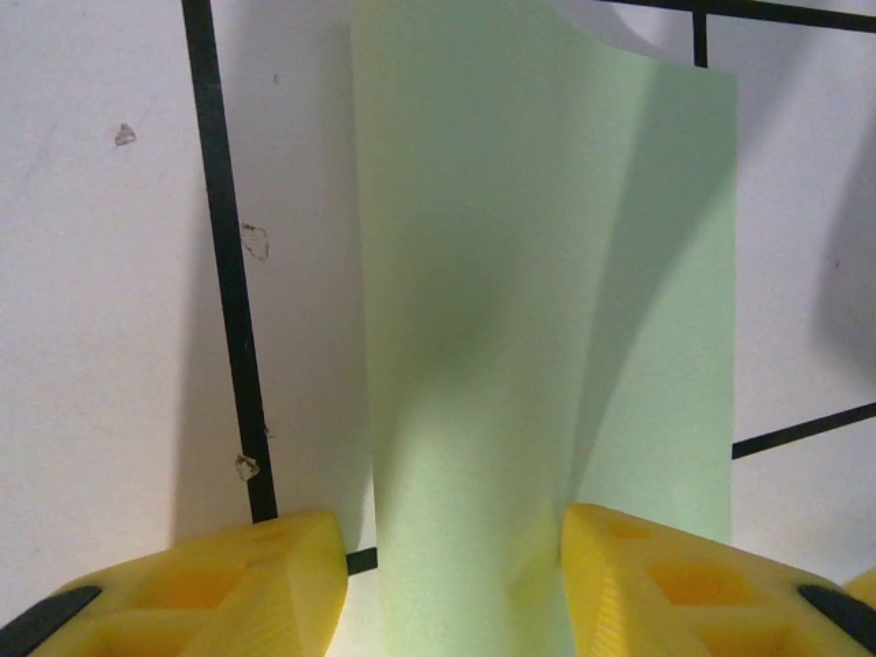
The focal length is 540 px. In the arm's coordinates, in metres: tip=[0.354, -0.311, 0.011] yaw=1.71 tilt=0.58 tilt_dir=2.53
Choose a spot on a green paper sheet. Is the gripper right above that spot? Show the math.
Green paper sheet: at (549, 170)
Where the gripper would land: (439, 525)
Offset right in the image ≈ 0.021 m
Offset up in the image ≈ 0.063 m
Image right, in the arm's axes = (cos(yaw), sin(yaw)) = (cos(1.71), sin(1.71)) = (-0.139, 0.990)
Image up, in the arm's axes = (-sin(yaw), cos(yaw)) = (-0.990, -0.139)
Move = offset right × image right + offset up × image up = 0.021 × (-0.139, 0.990) + 0.063 × (-0.990, -0.139) = (-0.065, 0.012) m
Goal = tip + move = (0.354, -0.311) + (-0.065, 0.012) = (0.289, -0.299) m
Length of the move = √((-0.065)² + 0.012²) = 0.066 m
Lined up (within 0.02 m)? 0.066 ≥ 0.02, so no
